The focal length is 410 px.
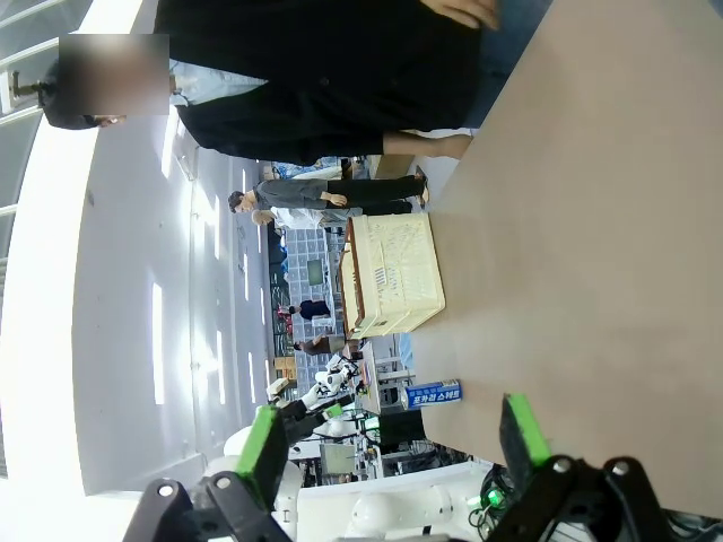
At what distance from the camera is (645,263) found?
0.343 meters

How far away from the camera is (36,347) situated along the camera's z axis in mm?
2400

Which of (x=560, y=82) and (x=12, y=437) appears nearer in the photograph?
(x=560, y=82)

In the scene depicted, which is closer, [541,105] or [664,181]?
[664,181]

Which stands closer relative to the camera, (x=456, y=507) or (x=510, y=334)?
(x=510, y=334)

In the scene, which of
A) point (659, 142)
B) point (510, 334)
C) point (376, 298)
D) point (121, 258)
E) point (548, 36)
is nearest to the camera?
point (659, 142)

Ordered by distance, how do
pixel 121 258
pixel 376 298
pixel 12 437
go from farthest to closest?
1. pixel 121 258
2. pixel 12 437
3. pixel 376 298

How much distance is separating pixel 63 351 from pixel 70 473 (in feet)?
3.005

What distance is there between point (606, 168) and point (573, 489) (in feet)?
1.363

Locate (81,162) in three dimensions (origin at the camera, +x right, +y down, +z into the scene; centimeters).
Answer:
(-229.9, -105.2, 287.3)

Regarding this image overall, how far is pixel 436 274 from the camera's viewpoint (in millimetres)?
1027

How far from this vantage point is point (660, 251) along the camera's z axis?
1.039 ft

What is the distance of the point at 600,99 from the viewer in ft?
1.200

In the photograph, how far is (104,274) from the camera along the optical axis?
318.5cm

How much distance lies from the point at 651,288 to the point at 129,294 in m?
4.092

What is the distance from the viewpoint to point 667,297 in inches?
12.31

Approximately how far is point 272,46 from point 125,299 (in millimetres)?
3532

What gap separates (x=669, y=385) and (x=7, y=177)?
5.671 meters

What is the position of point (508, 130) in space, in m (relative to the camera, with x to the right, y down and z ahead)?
(0.258, -0.253, 0.605)

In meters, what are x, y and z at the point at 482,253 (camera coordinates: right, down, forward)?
(0.265, -0.063, 0.796)

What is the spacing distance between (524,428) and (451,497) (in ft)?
3.441

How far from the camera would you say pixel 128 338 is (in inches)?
137.74

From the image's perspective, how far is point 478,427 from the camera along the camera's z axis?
0.892 meters
